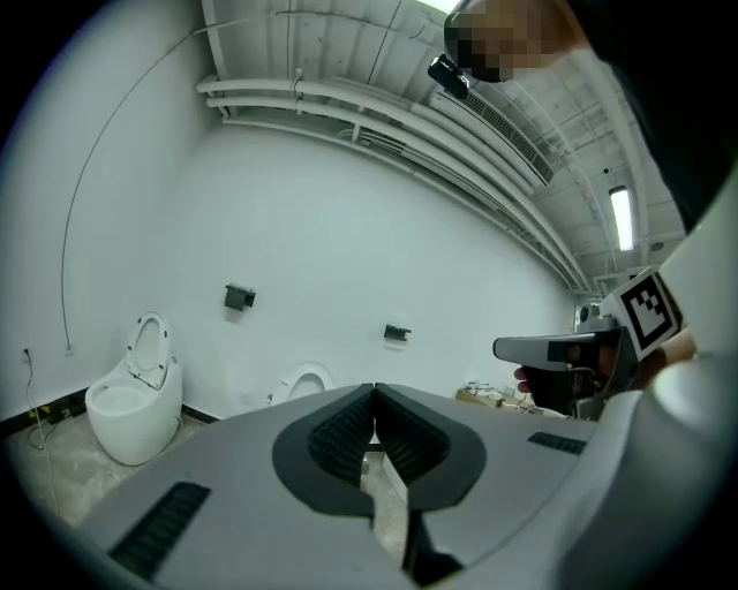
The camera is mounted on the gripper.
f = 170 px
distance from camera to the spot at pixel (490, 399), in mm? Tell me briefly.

Close to 1230mm.

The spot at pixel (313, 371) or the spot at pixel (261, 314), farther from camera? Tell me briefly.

The spot at pixel (261, 314), I'd say.

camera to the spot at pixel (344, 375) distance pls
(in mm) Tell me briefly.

Approximately 1191mm.

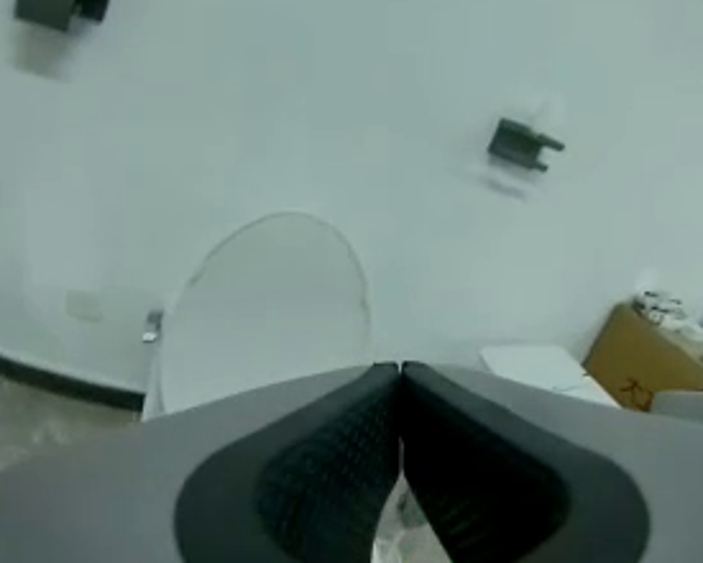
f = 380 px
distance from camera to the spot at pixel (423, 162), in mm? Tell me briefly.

Close to 903mm.

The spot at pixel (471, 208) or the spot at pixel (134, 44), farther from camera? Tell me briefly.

The spot at pixel (471, 208), I'd say.

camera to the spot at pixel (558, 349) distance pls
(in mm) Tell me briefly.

Approximately 1213mm.

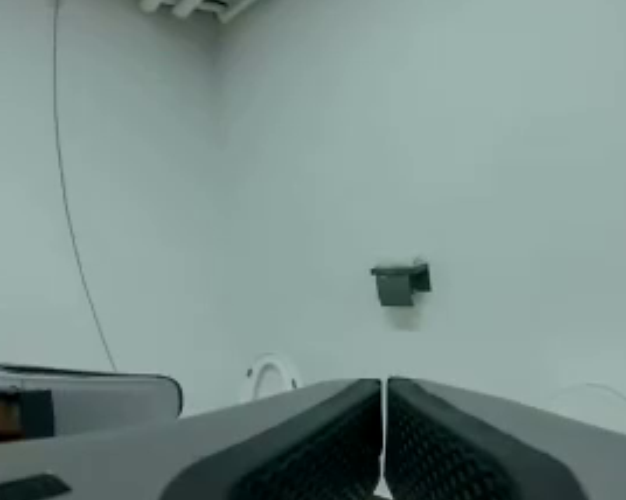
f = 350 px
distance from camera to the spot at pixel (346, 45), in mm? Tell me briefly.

Close to 1286mm.

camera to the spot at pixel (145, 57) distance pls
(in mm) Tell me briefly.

Approximately 1633mm.

